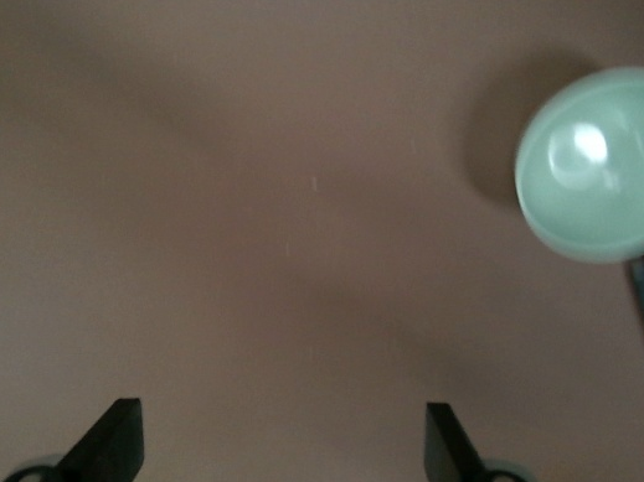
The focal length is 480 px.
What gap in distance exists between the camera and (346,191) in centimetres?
38.6

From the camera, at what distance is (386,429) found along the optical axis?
0.470 metres

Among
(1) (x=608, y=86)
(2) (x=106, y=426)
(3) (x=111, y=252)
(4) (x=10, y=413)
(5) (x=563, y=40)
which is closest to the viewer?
(2) (x=106, y=426)

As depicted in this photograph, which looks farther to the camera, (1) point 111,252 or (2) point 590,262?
(1) point 111,252

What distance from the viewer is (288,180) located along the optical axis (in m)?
0.387

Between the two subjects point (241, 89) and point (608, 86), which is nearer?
point (608, 86)

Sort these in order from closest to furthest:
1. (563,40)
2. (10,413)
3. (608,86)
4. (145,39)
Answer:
(608,86), (563,40), (145,39), (10,413)

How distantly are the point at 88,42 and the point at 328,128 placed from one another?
0.639ft

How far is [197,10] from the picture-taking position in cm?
34.7

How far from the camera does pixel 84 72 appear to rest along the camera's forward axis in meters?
0.372

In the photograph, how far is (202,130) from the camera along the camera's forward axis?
37.9cm

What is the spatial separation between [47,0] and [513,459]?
0.568 m

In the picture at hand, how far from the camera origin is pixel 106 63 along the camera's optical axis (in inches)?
14.48

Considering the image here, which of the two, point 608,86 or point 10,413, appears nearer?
point 608,86

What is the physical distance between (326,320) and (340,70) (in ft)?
0.698

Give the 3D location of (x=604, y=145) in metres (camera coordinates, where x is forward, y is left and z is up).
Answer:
(0.342, -0.203, 0.068)

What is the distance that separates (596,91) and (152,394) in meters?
0.466

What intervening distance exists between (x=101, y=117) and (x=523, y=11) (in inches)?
12.84

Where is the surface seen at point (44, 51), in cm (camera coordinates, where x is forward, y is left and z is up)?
(36.9, 21.7, 14.8)

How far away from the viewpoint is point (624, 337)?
0.409 meters

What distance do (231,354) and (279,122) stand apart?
224 millimetres

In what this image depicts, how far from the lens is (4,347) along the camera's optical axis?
1.577 feet

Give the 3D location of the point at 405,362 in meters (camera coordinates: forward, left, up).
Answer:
(0.440, -0.076, -0.111)
